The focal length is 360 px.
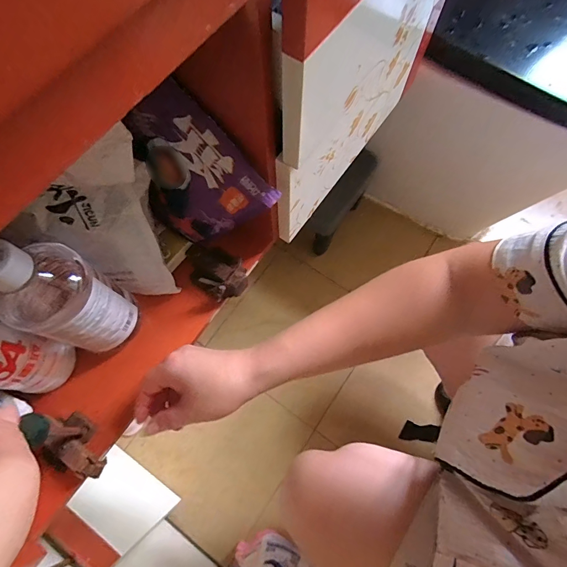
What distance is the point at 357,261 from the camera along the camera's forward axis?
2.875 ft

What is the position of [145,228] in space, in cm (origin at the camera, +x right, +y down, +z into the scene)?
(-13.0, -5.2, 33.8)

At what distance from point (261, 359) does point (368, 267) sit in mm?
619

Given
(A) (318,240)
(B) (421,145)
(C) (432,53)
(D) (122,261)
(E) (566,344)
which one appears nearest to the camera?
(E) (566,344)

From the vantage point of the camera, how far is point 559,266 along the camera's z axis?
0.23 metres

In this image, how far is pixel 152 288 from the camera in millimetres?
385

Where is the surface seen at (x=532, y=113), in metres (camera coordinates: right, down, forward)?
(0.358, -0.244, 0.514)

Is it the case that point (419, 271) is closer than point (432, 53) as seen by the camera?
Yes

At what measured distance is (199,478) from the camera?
0.74 meters

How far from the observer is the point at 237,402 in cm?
30.5

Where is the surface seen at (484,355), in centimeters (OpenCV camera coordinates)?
(16.1, 5.7, 28.7)

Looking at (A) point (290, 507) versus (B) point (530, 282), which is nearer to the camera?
(B) point (530, 282)

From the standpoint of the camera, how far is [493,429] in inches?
9.61

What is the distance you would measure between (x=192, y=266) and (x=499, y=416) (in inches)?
12.66

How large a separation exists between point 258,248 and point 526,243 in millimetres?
266

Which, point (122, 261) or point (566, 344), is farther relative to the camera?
point (122, 261)

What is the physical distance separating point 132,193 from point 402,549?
0.46 metres

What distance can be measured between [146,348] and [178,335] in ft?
0.12

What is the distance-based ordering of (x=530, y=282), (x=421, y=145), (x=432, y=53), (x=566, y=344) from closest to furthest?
(x=566, y=344), (x=530, y=282), (x=432, y=53), (x=421, y=145)

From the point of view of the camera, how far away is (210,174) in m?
0.32

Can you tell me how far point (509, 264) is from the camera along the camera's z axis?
0.26 m

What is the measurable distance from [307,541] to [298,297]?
1.697ft

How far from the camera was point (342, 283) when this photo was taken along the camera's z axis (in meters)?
0.88
